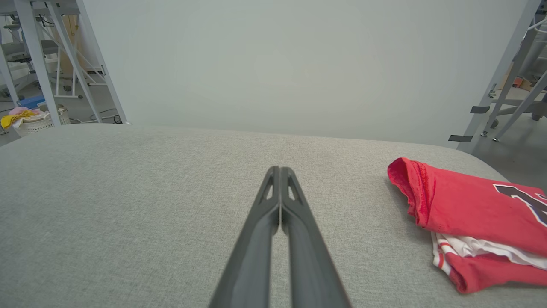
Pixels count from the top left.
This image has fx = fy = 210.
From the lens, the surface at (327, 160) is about 36.6 cm away.
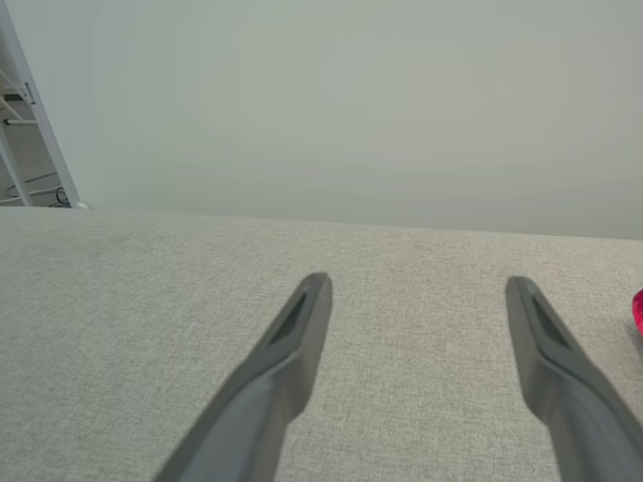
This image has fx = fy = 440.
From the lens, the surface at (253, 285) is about 36.0 cm away.
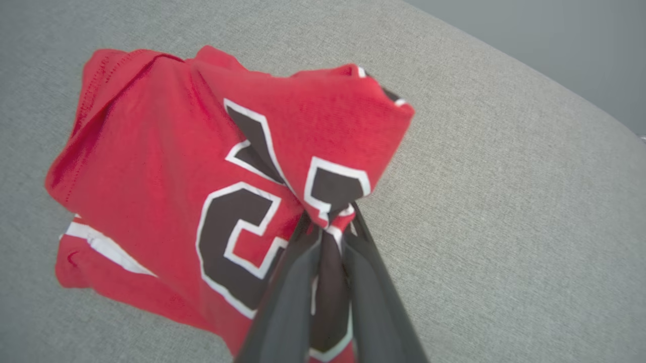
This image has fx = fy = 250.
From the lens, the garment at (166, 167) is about 12.1 cm away.
